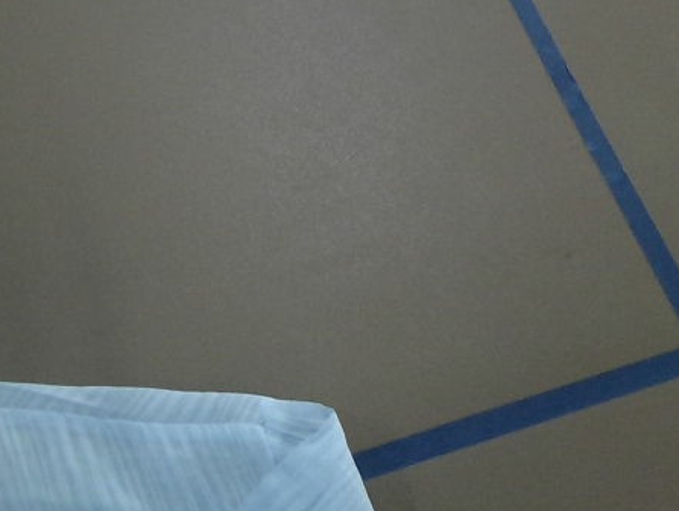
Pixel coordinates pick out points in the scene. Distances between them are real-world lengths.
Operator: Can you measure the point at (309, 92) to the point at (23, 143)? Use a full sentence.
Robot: From the point at (309, 92) to the point at (23, 143) it is 12.7 cm.
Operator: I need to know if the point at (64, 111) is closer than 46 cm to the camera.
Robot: Yes.
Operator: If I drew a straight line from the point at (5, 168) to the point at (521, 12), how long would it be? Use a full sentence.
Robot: distance from the point at (5, 168) to the point at (521, 12) is roughly 24.4 cm
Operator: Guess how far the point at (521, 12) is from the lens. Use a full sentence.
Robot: Looking through the camera, the point at (521, 12) is about 33.3 cm away.
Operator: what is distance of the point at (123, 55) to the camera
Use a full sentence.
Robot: Seen from the camera, the point at (123, 55) lies at a depth of 32.0 cm.
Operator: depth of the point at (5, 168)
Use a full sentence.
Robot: The distance from the camera to the point at (5, 168) is 29.6 cm.
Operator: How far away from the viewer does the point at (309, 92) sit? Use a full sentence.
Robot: As far as I can tell, the point at (309, 92) is 31.4 cm from the camera.
